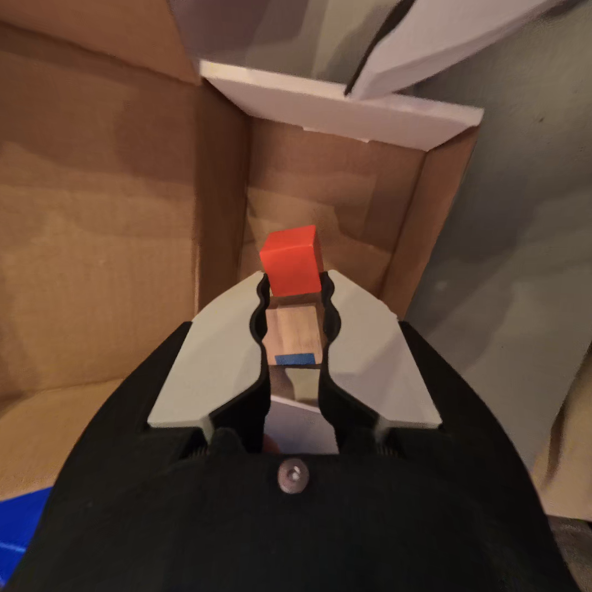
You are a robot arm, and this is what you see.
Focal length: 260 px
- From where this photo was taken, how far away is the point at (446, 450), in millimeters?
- 57 mm
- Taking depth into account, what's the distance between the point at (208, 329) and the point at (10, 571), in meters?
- 0.398 m
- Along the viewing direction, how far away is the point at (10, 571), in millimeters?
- 256 mm
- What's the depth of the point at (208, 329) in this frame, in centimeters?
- 8.9 cm
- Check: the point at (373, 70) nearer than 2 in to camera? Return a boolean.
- false
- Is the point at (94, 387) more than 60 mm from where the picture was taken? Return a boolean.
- true
